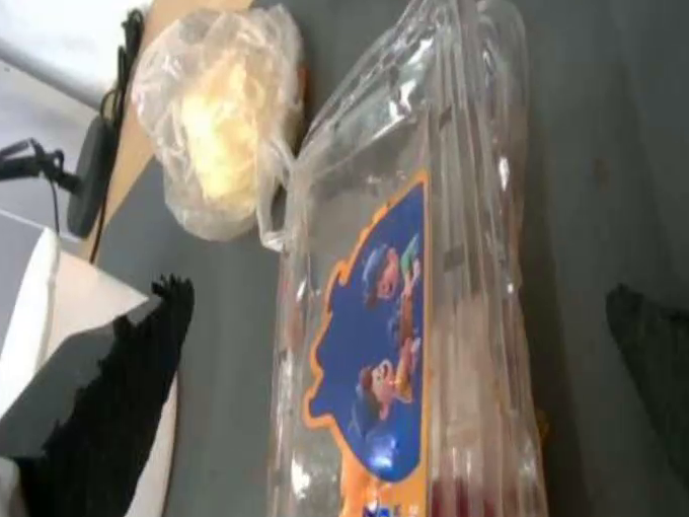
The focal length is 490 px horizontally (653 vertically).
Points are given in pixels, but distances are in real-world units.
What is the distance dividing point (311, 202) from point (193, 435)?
176mm

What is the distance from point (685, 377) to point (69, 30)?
36.87 inches

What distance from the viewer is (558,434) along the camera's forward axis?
0.440ft

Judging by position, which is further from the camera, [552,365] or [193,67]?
[193,67]

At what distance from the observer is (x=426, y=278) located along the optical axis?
0.130 m

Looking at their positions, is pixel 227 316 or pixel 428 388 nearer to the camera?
pixel 428 388

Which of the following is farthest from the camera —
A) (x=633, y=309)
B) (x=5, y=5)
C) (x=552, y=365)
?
(x=5, y=5)

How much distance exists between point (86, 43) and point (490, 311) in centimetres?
90.3

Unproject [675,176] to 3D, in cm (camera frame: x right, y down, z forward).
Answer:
(8.6, -1.6, 12.6)

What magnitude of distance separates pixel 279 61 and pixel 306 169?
0.265 feet

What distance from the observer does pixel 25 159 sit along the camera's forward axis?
744 mm

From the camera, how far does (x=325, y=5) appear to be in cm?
29.3

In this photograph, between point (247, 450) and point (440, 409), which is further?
point (247, 450)

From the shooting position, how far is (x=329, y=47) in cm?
27.7

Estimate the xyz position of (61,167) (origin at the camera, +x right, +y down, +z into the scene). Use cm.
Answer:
(-43.0, -10.3, 76.5)

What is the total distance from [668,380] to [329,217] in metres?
0.112

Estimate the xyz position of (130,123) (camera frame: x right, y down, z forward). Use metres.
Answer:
(-0.291, -0.137, 0.686)

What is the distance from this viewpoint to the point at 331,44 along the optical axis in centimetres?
27.7

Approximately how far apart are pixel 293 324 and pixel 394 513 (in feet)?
0.234

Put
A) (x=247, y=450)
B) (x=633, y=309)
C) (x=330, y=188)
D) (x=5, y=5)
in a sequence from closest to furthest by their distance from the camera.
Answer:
(x=633, y=309) → (x=330, y=188) → (x=247, y=450) → (x=5, y=5)

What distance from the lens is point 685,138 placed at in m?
0.127

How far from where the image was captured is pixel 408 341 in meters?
0.129

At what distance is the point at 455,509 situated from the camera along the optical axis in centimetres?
10.7
